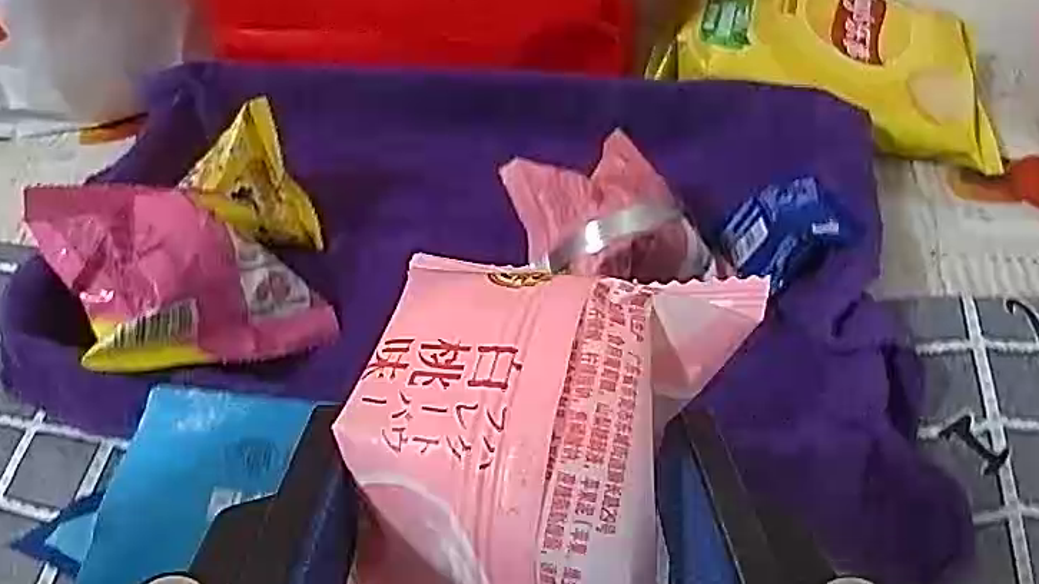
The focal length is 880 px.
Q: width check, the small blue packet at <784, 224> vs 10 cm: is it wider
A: No.
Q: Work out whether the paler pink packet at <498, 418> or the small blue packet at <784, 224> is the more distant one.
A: The small blue packet.
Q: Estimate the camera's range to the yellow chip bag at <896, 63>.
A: 42.6 cm.
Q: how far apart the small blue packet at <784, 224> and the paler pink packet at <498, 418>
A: 26.8 cm.
